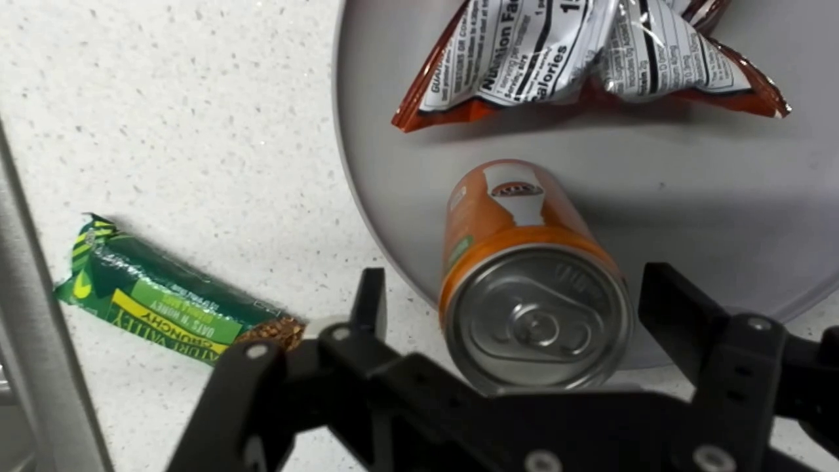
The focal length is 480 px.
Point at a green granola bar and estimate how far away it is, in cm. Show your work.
Position in the image: (157, 295)
Edges: (70, 254), (244, 333)
Size in the image = sqrt((244 - 70)^2 + (333 - 254)^2) = 191 px
True size: about 9.5 cm
Depth = focal length * true size / size in the image = 480 * 9.5 / 191 = 23.9 cm
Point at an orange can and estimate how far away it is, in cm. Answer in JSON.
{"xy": [531, 281], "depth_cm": 13.6}
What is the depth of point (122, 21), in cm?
21.4
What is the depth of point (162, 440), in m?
0.291
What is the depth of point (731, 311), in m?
0.240
